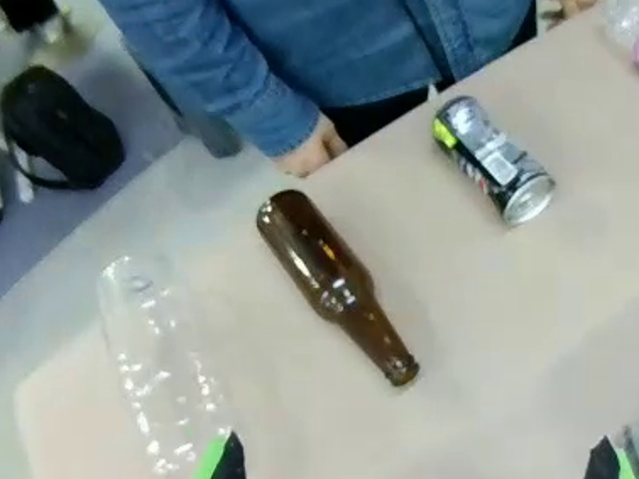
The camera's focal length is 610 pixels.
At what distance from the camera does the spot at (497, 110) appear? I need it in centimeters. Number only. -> 54.3
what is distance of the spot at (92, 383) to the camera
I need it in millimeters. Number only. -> 575
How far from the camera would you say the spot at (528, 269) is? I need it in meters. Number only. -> 0.468
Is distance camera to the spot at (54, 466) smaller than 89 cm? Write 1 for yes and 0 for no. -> 1
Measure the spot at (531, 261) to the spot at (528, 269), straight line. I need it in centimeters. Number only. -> 0.8
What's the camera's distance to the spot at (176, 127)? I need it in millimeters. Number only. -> 2049
